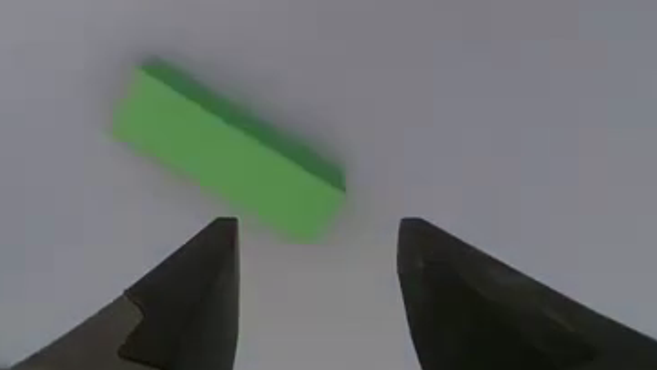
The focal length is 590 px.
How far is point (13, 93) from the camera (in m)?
0.186
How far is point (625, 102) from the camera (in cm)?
16.9
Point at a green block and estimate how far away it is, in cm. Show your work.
Location: (182, 126)
Edges: (128, 92), (331, 214)
Size in the image = sqrt((331 - 128)^2 + (214 - 92)^2) = 237 px
Physical size ≈ 7.4 cm
Distance = focal length * physical size / size in the image = 590 * 7.4 / 237 = 18.4 cm
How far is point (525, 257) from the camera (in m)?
0.190
